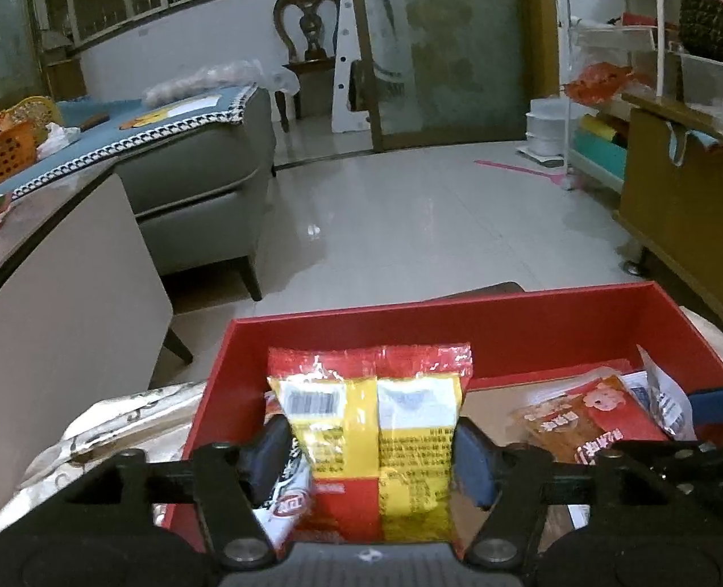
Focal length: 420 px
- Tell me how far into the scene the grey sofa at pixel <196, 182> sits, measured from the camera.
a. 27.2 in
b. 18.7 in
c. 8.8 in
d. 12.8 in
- a
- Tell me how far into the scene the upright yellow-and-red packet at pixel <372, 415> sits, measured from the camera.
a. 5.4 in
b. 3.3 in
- a
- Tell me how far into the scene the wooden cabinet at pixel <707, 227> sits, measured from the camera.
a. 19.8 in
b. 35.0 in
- a
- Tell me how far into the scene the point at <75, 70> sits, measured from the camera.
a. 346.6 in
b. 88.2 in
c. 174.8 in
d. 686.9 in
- b
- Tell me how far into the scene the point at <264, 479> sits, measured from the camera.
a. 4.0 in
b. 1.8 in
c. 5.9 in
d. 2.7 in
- a
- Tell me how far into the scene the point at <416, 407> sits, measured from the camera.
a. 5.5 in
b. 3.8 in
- a
